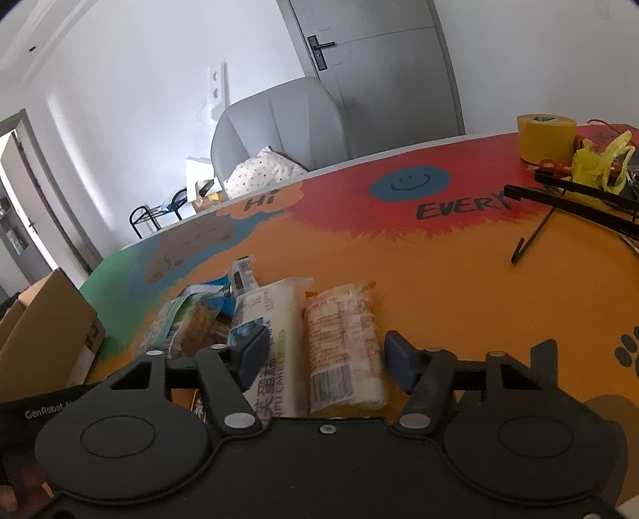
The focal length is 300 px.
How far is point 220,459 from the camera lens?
0.144 ft

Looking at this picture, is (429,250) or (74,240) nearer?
(429,250)

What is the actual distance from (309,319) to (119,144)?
2.477 m

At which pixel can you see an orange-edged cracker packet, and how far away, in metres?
[343, 335], 0.137 metres

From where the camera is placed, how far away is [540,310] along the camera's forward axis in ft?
0.473

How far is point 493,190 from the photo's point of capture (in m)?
0.258

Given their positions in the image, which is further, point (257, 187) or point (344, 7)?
point (344, 7)

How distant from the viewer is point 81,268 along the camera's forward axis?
2.253 m

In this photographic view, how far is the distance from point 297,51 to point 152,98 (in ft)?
3.458

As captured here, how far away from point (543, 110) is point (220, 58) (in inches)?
68.49

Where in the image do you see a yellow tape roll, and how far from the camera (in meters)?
(545, 135), 0.241 meters

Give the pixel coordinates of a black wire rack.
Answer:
(559, 199)

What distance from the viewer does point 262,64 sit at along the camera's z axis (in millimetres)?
1477

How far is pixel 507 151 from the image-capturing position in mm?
318

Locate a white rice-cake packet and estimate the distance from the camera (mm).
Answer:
(276,319), 157 mm

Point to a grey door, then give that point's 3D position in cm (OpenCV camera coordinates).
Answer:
[383, 72], at (31.8, -112.2, 147.9)

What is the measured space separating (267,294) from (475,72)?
5.052ft

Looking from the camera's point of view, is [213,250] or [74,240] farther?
[74,240]

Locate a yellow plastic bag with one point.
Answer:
(599, 163)

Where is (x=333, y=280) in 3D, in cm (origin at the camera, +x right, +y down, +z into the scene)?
(0.3, 1.4, 23.1)

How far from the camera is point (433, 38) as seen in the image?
4.278 ft

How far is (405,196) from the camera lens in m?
0.300

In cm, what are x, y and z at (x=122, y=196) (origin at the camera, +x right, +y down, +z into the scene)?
(-176.0, -56.6, 205.0)
